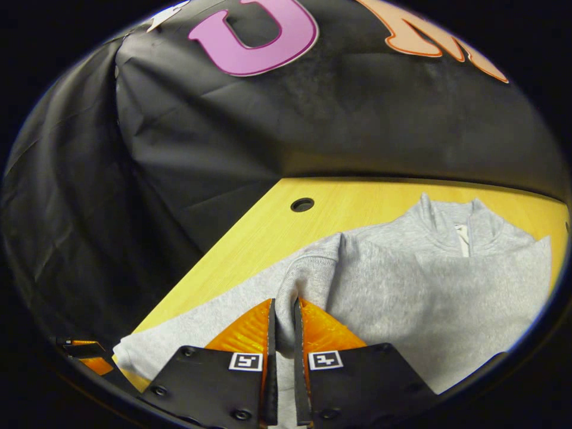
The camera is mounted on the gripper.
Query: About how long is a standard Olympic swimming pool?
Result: A standard Olympic swimming pool is 50 metres long.
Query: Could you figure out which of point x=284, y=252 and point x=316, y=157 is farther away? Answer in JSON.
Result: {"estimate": "point x=316, y=157"}
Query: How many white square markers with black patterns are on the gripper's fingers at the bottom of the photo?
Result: There are two white square markers on the gripper's fingers.
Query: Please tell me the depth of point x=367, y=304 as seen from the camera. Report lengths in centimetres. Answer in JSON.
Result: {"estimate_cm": 17.2}
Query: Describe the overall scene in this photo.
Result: A gripper with black and orange fingers is holding part of a grey garment that lies spread over a pale wooden table. Black sheeting hangs behind the table, with large purple and orange letter-like shapes on it near the top. The view is rounded, with dark corners.
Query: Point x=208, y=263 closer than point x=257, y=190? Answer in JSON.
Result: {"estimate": true}
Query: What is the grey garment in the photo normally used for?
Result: Wearing to keep warm
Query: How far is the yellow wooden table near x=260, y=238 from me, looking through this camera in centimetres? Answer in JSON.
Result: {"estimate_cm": 36.0}
